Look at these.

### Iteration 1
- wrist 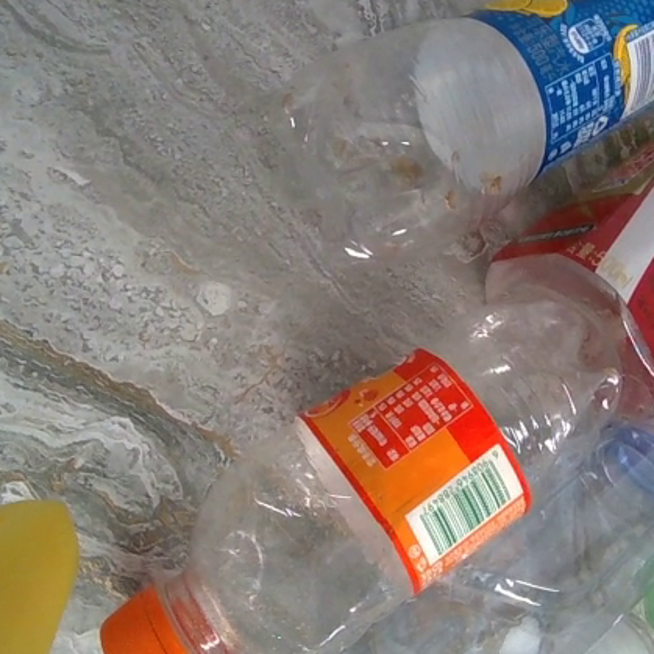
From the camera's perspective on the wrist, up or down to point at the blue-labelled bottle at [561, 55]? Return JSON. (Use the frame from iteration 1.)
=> {"result": "up"}

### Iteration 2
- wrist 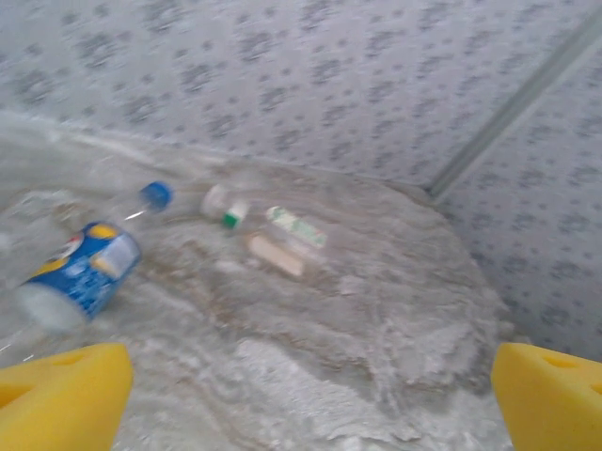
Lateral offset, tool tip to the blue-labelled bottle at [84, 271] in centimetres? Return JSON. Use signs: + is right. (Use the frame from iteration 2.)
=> {"right_cm": -18}
